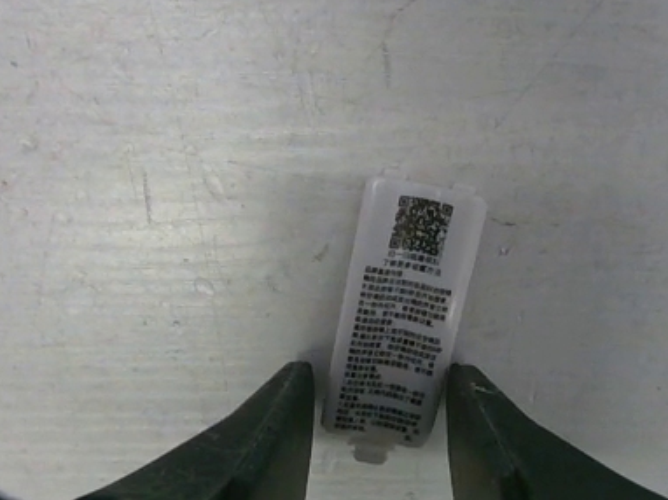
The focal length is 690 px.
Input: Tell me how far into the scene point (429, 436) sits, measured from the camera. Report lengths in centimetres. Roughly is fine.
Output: About 15cm
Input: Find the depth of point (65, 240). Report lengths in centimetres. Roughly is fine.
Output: About 14cm
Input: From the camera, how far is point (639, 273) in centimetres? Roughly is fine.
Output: About 13cm
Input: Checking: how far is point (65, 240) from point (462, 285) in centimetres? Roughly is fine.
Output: About 8cm
